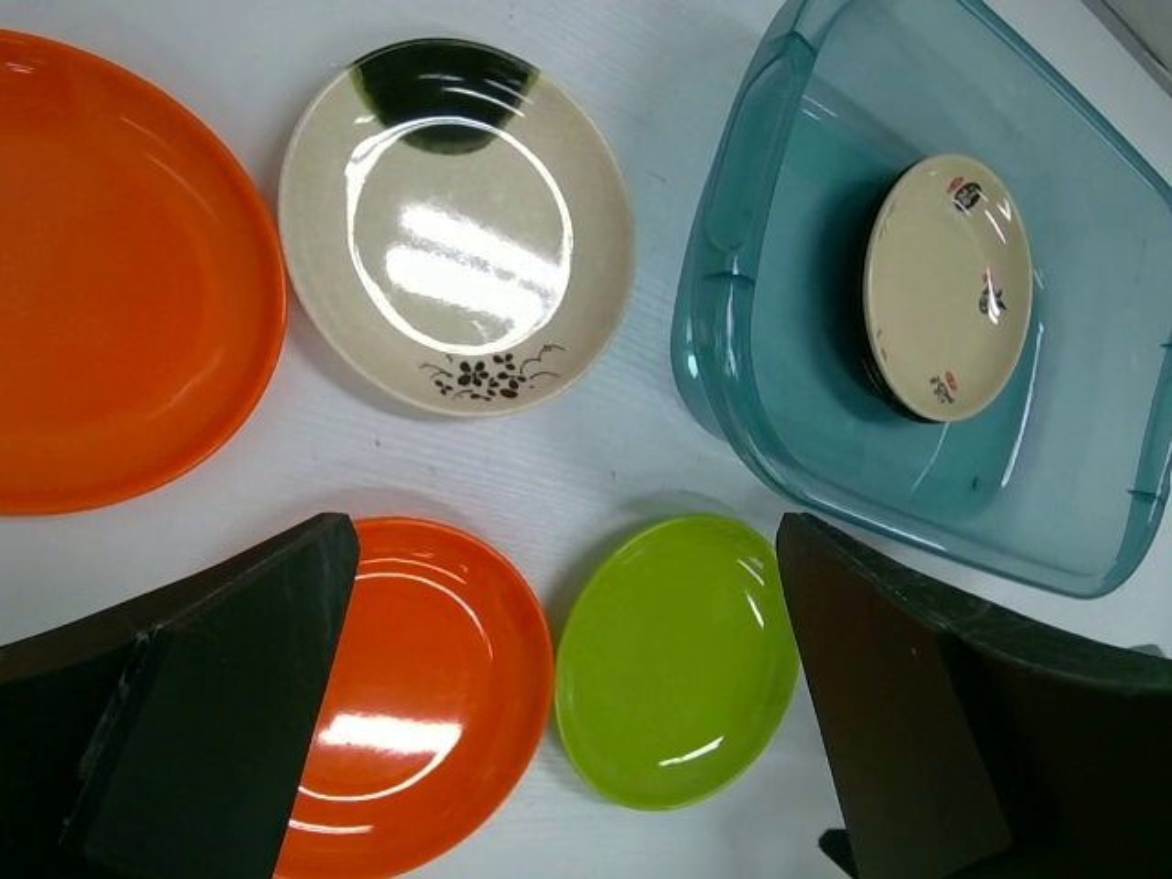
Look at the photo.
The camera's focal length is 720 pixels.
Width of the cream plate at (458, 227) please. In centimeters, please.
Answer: About 14.8 centimeters
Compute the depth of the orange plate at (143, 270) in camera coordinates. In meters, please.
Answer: About 0.247 meters
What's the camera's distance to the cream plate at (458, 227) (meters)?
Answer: About 0.300 meters
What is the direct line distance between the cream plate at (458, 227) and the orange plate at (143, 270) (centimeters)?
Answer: About 11.7 centimeters
